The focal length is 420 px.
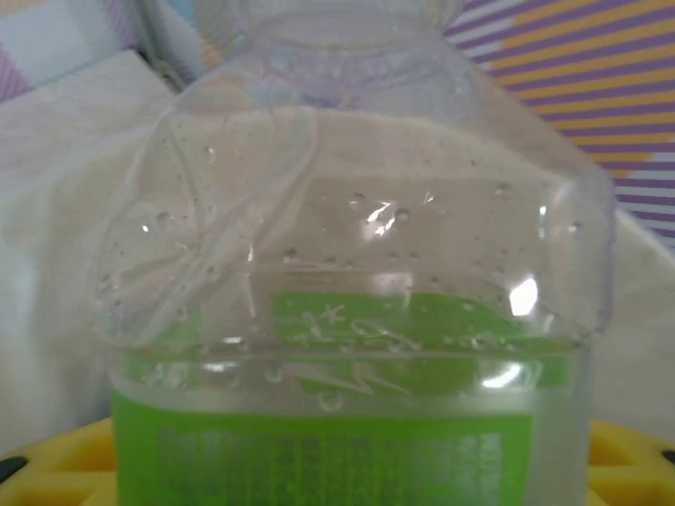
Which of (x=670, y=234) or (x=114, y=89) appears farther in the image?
(x=114, y=89)

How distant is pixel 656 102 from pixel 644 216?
56 mm

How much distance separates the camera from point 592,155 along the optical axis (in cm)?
20.1

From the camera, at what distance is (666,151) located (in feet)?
0.577

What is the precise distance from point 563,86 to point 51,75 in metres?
0.608

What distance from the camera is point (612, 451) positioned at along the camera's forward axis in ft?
0.211

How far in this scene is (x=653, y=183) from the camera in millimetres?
187

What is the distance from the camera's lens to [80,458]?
6.6cm

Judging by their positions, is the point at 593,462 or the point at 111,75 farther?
the point at 111,75

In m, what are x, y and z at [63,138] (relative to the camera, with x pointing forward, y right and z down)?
(0.491, -0.322, -0.139)

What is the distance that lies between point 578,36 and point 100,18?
577 mm

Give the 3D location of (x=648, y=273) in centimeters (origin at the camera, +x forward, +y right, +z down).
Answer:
(20.4, 15.7, 0.9)

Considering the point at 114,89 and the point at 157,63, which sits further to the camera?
the point at 157,63

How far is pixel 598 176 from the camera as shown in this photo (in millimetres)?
200

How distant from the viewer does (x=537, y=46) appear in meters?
0.192

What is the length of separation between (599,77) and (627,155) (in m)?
0.038

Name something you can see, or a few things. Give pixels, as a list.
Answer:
- clear green-labelled bottle (348, 317)

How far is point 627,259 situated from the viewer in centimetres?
20.7
